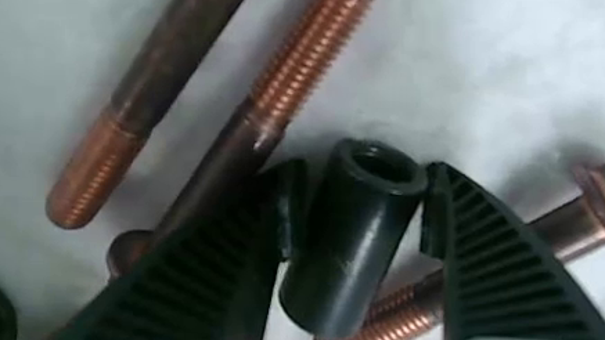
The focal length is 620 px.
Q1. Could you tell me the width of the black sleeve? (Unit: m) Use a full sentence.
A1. The physical width of the black sleeve comes out to 0.018 metres.

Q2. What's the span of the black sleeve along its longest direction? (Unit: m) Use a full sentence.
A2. The true length of the black sleeve, not its pixel size, is 0.041 metres.

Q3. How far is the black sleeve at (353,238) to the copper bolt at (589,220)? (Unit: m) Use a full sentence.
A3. Going straight from the black sleeve to the copper bolt covers 0.047 metres.

